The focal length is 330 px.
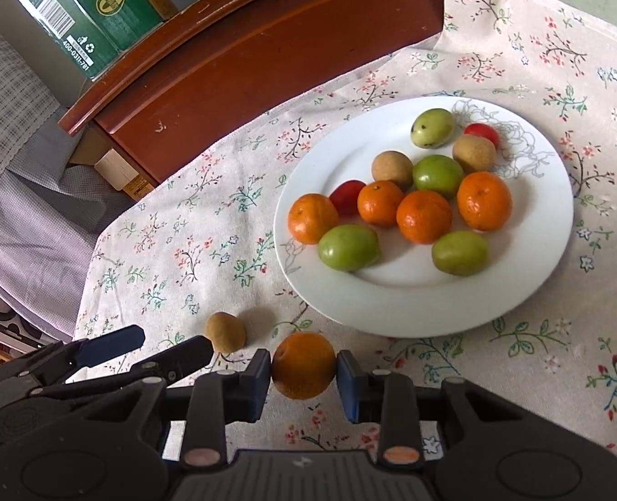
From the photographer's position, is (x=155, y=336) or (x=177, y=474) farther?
(x=155, y=336)

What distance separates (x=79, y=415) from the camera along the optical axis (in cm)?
5.9

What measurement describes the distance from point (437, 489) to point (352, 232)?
0.16m

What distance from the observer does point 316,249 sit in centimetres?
22.2

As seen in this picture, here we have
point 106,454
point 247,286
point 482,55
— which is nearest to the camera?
point 106,454

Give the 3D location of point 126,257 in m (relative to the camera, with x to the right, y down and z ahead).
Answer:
(-0.218, 0.005, 0.367)

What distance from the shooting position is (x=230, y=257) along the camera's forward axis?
27.1 centimetres

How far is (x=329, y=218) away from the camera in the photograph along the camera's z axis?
0.679 ft

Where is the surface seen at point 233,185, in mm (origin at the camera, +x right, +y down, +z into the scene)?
(-75, -66, 333)

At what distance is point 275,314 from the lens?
0.22 m

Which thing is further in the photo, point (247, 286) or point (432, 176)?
point (247, 286)

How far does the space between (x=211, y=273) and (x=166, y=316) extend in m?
0.06

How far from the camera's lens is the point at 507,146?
0.20 metres

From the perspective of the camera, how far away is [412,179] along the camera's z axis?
0.693 feet

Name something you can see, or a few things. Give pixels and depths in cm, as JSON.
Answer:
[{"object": "loose tan fruit", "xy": [226, 332], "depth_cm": 21.0}, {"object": "white plate", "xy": [547, 254], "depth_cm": 14.7}]

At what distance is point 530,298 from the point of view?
151mm

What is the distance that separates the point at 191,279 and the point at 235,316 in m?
0.07

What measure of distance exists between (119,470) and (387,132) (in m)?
0.28
